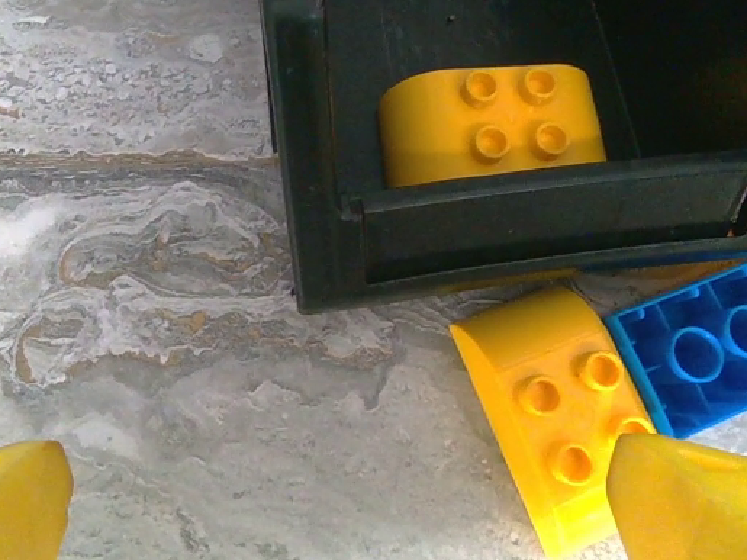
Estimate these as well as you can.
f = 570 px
<question>Is it the blue lego at (x=712, y=350) or the yellow lego at (x=546, y=408) that is closer to the gripper's fingertips?</question>
<answer>yellow lego</answer>
<question>Against the black bin at (x=321, y=198), is the yellow lego at (x=546, y=408) positioned right or left in this shot?</question>
<answer>right</answer>
<question>In the image, to move the black bin at (x=321, y=198) to the yellow lego at (x=546, y=408), is the direction down or up?</question>
<answer>down</answer>
